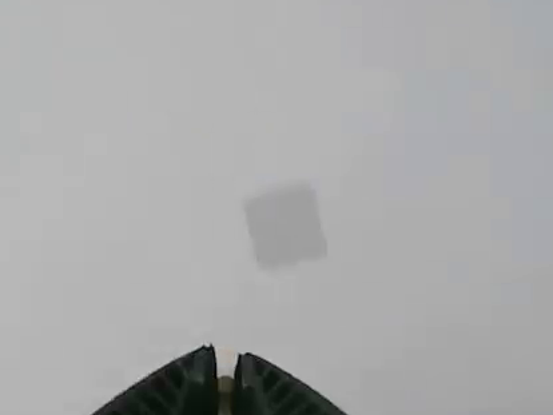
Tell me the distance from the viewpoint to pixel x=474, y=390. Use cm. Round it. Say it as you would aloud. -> forty-one centimetres
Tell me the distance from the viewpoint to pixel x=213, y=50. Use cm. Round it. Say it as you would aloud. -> forty centimetres
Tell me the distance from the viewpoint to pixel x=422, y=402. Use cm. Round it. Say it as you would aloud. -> forty-one centimetres
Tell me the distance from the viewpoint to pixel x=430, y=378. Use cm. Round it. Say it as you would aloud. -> forty-one centimetres
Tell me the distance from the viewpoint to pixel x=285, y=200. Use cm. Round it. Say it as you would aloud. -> forty centimetres
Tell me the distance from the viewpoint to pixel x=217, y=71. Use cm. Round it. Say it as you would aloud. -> forty centimetres
